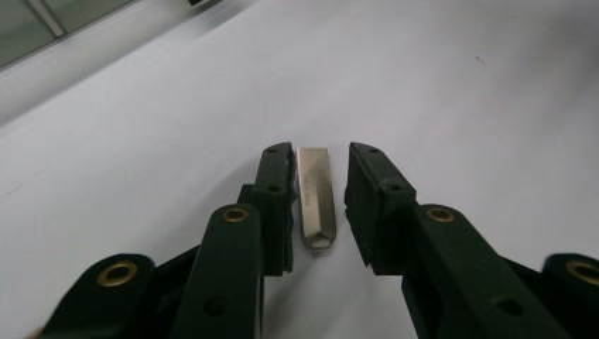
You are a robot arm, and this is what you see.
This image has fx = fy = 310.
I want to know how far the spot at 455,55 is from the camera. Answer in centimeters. 15.3 centimeters.
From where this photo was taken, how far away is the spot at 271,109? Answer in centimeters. 12.6 centimeters.
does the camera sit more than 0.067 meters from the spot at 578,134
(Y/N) Y.
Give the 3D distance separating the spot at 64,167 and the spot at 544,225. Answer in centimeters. 18.9 centimeters.
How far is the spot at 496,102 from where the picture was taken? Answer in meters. 0.148 meters.
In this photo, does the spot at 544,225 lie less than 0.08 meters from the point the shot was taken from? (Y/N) N.
